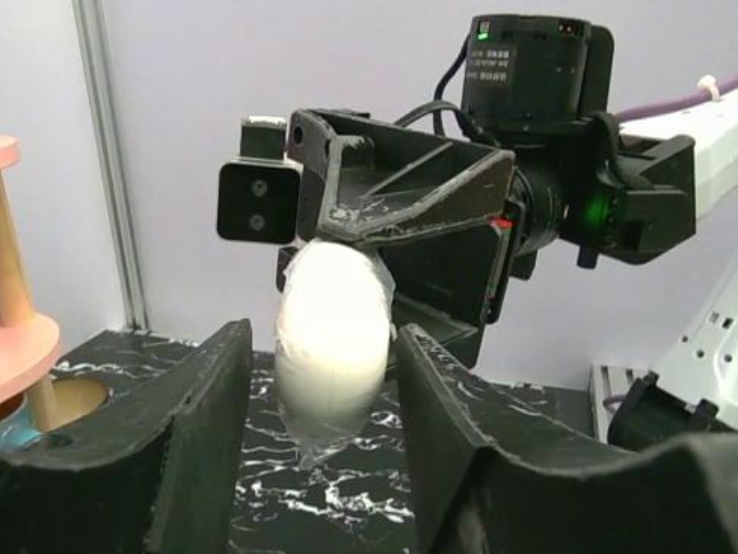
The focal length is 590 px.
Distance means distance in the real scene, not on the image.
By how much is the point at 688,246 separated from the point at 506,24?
1.905ft

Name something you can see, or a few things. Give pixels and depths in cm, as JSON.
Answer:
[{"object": "case", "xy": [331, 326], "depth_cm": 12.2}]

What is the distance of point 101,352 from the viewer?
87.7cm

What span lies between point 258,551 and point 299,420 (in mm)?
458

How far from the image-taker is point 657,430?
1.510ft

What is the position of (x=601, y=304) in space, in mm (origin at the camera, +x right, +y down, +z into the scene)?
(304, 35, 793)

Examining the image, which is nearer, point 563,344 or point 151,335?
point 563,344

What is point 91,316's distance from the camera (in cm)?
92.2

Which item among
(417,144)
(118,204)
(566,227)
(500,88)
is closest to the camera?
(417,144)

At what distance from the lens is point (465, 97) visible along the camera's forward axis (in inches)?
11.39

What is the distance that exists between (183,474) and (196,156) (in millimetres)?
845

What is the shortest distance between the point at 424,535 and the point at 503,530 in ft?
0.176

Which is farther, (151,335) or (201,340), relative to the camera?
(201,340)

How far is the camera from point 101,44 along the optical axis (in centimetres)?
84.2

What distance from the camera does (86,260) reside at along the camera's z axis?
2.937 ft

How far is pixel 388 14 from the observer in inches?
28.76

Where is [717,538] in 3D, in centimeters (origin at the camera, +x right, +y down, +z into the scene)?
(2.1, 1.6, 3.8)

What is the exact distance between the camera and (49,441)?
0.072 meters
